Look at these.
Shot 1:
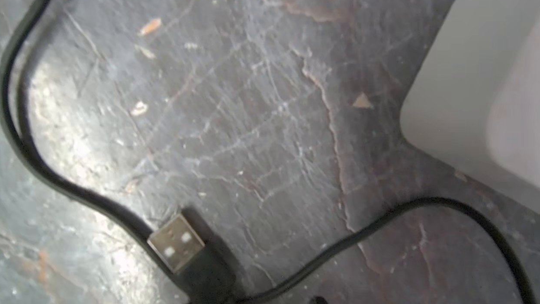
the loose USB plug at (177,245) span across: 15 mm
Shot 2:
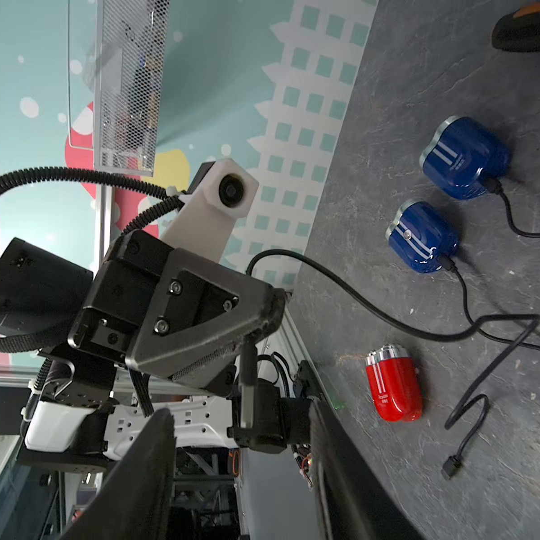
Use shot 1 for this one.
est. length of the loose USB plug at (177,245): 32 mm
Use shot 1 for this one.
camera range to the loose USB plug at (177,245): 93 mm
